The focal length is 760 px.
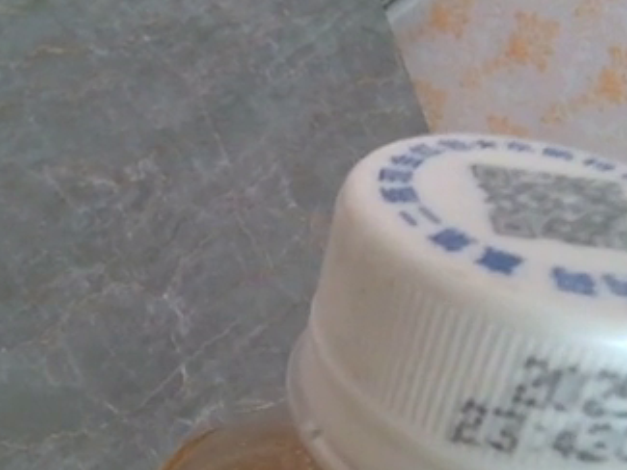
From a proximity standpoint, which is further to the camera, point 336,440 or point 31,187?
point 31,187

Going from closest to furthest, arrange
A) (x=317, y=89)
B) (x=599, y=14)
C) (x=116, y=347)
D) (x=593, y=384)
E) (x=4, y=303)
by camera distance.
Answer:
(x=593, y=384)
(x=4, y=303)
(x=116, y=347)
(x=317, y=89)
(x=599, y=14)

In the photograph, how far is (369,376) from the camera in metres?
0.076

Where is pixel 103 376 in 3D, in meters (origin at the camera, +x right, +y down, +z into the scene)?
(-0.113, 0.076, 0.397)

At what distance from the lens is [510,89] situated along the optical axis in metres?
0.743

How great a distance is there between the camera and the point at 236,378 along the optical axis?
1.509ft

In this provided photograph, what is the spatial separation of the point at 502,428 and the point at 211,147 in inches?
18.29

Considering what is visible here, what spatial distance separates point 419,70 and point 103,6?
15.46 inches

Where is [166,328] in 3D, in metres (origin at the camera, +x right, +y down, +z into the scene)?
(-0.086, 0.055, 0.438)

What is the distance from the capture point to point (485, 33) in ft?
2.483

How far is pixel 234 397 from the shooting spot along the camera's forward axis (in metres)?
0.453

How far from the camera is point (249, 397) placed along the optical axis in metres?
0.462

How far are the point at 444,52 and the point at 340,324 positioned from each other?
743mm

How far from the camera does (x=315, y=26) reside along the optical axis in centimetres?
66.2

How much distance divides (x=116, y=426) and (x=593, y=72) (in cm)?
51.8

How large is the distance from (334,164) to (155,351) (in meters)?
0.245

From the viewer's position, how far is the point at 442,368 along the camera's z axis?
2.79 inches

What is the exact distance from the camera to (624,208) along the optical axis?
8.6 centimetres

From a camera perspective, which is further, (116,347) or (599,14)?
(599,14)

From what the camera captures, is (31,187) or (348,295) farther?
(31,187)

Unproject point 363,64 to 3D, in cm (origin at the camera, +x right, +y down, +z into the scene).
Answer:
(4.3, -14.9, 69.5)

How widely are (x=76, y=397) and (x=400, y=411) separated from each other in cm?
34.1

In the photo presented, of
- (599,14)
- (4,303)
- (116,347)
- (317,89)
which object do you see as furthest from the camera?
(599,14)
